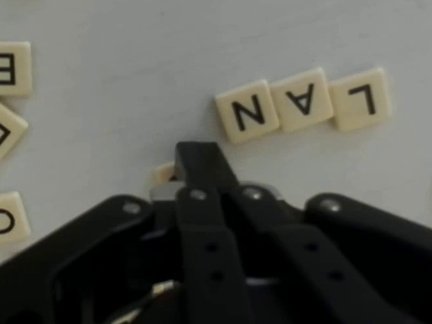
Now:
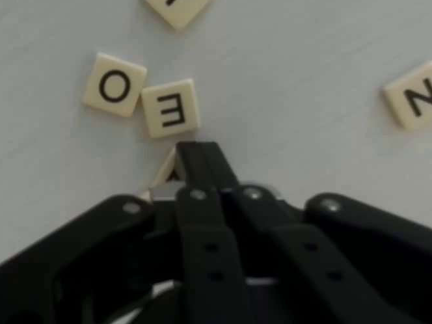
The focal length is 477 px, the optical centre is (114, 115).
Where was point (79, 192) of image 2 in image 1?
out of view
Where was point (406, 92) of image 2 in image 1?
[234, 104]
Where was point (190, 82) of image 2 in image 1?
[27, 45]
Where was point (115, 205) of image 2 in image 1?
on the gripper
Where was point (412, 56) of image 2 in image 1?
[247, 70]
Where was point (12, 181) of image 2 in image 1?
out of view
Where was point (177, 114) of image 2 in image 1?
[8, 75]
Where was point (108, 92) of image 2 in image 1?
out of view
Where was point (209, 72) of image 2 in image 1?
[49, 41]
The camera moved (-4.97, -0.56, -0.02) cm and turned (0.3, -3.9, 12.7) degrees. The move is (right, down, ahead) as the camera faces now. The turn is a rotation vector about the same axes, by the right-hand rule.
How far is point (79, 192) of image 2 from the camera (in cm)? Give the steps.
Same point in image 1: out of view, so can't triangulate
Estimated depth: about 18.0 cm
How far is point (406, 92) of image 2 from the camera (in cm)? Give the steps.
Same point in image 1: (234, 104)
Lens distortion: small
Corrected for the turn = (234, 104) rotated by (-0.3, 3.9, -12.7) degrees = (264, 76)
Parallax in x = 264 - 406 = -142 px
Pixels from centre = 264 - 114 = 150 px
Depth = (focal length * move right - pixels from centre * move ahead) / parallax = (477 * (-4.97) - 150 * (-0.02)) / (-142) = (-2370.69 - (-3)) / (-142) = -2367.69 / (-142) = 16.7 cm
